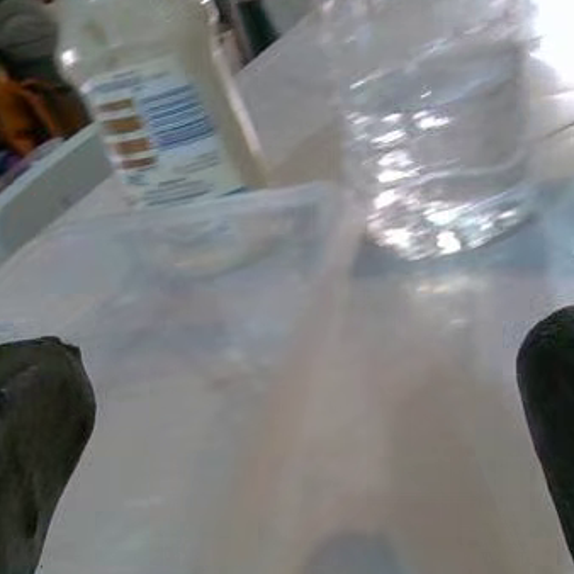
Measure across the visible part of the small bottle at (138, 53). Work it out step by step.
Real size: about 5.7 cm
Endpoints: (64, 76), (216, 29)
Size in the image = sqrt((216 - 64)^2 + (76 - 29)^2) = 159 px
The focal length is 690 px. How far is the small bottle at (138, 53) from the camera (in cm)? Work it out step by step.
Distance = focal length * real size / size in the image = 690 * 5.7 / 159 = 24.7 cm
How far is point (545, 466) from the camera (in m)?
0.093
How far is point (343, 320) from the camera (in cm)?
22.3
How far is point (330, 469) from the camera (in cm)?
17.2
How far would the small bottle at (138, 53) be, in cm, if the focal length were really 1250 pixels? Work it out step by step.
Distance = focal length * real size / size in the image = 1250 * 5.7 / 159 = 44.8 cm
